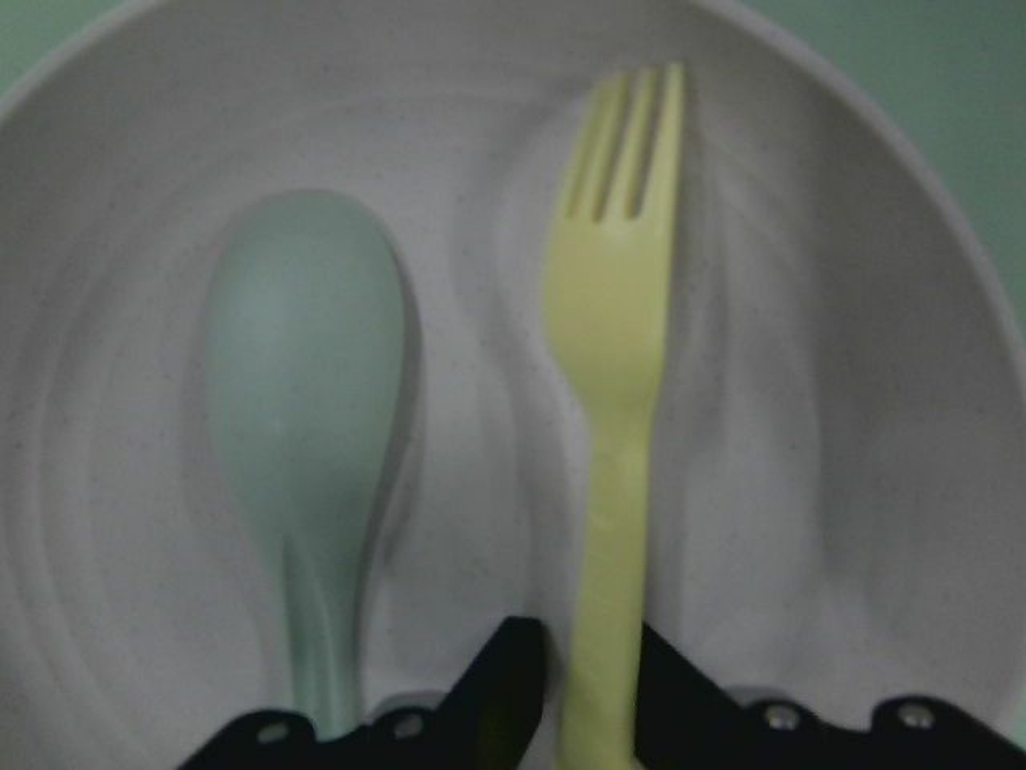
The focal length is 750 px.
the pale grey-green spoon span across	2.8 centimetres
length of the pale grey-green spoon	8.5 centimetres
real distance the pale grey-green spoon seen at (x=305, y=353) to the white plate seen at (x=834, y=480)	9.9 centimetres
